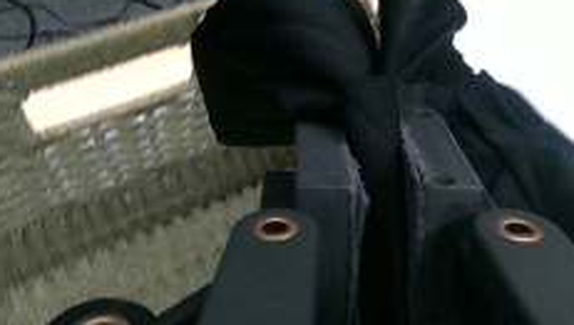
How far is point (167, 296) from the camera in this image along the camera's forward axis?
0.903 feet

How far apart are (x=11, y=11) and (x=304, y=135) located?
1.534 m

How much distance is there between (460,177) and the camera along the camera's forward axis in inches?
3.11

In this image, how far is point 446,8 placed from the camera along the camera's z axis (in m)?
0.127

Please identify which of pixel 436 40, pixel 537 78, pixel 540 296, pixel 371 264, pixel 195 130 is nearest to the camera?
pixel 540 296

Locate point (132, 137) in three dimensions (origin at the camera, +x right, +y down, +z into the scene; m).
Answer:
(-0.078, -0.013, 0.280)

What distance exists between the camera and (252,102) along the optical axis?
13.1 centimetres

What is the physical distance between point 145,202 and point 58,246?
0.157ft

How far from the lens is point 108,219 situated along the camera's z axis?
29.8 centimetres

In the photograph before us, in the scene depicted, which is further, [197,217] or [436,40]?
[197,217]

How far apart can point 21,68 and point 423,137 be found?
0.192 metres

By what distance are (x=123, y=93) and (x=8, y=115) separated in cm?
14.8

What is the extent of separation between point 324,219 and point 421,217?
14 millimetres

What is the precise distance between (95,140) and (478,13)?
0.328m

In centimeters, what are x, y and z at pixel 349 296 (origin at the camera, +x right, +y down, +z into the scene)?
(1.0, 2.1, 8.6)

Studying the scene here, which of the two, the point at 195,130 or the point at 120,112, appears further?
the point at 195,130

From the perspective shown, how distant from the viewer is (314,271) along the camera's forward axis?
0.065m

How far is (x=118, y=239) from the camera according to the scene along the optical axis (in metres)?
0.293

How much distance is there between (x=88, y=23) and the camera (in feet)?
4.555

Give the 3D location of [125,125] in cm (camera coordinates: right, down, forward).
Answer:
(-8.0, -1.9, 27.2)

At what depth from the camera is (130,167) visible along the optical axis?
29.5cm

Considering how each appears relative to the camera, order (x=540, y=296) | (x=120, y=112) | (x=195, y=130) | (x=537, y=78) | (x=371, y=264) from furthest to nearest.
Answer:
(x=537, y=78) > (x=195, y=130) > (x=120, y=112) > (x=371, y=264) > (x=540, y=296)

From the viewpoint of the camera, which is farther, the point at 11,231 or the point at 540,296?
the point at 11,231
